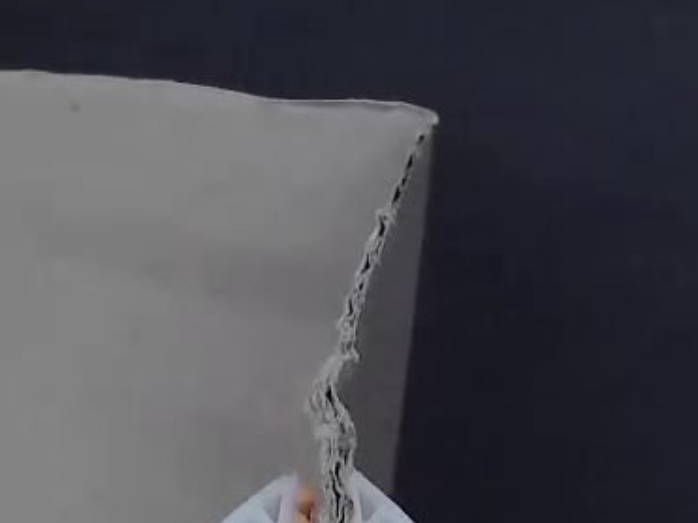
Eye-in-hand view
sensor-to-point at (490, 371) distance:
29.9 centimetres
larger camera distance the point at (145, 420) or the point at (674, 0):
The point at (674, 0)
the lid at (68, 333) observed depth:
20.0 centimetres
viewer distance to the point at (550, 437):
28.6 centimetres
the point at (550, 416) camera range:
28.9 centimetres
